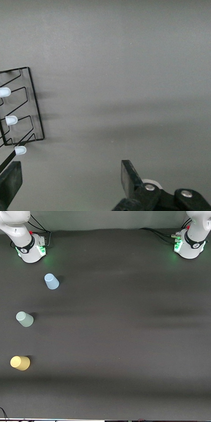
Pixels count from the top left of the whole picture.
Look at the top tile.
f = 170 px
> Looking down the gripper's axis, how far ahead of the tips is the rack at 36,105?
35.0 cm
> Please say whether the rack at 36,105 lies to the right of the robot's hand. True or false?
false
